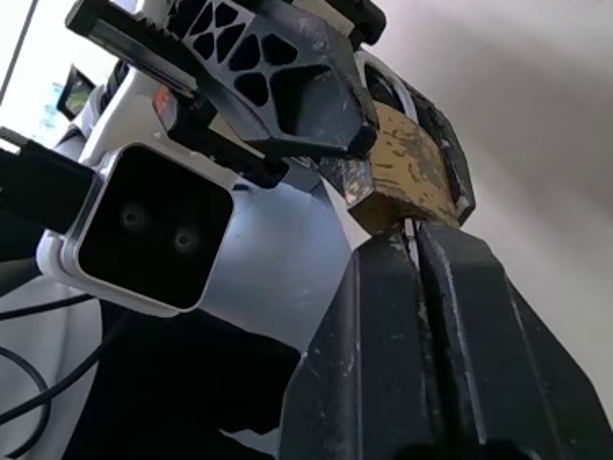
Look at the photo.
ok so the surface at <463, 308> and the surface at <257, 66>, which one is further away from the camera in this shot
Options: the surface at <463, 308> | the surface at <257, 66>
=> the surface at <257, 66>
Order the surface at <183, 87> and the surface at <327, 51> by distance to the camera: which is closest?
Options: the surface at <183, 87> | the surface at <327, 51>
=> the surface at <327, 51>
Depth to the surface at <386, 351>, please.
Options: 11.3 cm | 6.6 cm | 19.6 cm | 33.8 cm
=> 6.6 cm
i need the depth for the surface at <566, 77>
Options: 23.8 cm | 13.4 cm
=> 23.8 cm
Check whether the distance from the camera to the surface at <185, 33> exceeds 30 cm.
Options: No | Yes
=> No
